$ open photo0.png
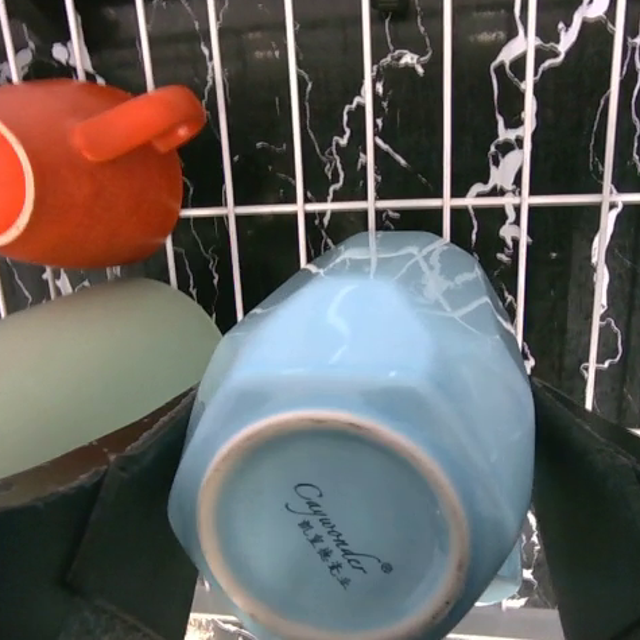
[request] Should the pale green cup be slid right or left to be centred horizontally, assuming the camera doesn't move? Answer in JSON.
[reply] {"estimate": "right"}
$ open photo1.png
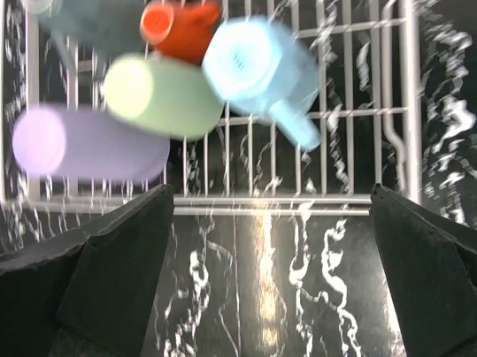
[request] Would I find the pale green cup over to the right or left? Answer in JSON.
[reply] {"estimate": "left"}
